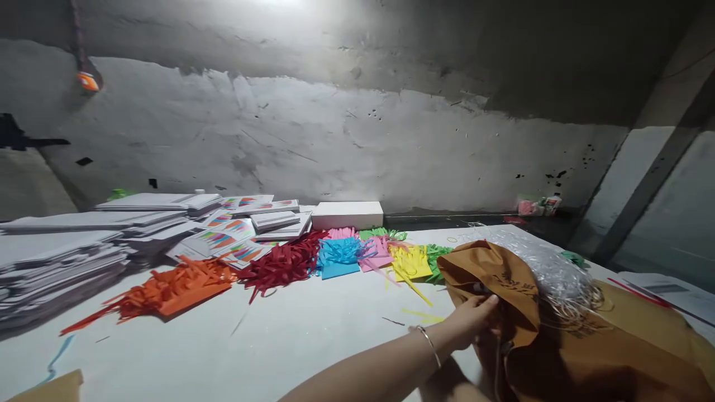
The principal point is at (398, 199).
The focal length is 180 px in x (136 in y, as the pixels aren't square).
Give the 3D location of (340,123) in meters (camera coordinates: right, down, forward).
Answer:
(-0.299, -0.519, 0.907)

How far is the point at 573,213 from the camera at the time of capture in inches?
56.77

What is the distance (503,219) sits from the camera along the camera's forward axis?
1278 mm

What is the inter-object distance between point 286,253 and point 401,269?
15.63 inches

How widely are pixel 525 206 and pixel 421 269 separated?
3.605 ft

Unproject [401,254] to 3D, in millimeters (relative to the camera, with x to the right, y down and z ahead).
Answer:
(12, 280, 681)

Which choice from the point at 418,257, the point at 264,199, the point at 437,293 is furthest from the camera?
the point at 264,199

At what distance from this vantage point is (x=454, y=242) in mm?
850

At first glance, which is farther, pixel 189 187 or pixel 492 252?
pixel 189 187

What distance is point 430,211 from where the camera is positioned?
4.081 ft

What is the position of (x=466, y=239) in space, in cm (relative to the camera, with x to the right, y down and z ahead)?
(32.0, 24.3, 82.8)

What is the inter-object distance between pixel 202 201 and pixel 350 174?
0.679 metres

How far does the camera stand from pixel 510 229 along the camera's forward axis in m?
1.015

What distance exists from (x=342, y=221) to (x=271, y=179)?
1.697 feet

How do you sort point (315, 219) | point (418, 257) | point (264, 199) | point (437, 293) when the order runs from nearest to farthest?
point (437, 293) → point (418, 257) → point (315, 219) → point (264, 199)

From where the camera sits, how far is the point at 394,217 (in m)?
1.200

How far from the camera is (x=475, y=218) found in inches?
50.53

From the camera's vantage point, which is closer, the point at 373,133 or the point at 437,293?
the point at 437,293

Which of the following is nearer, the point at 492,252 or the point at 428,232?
the point at 492,252

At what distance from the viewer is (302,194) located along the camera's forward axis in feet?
3.415

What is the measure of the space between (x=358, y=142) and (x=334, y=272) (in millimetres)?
815

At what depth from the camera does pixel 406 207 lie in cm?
119.2

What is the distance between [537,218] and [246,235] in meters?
1.823
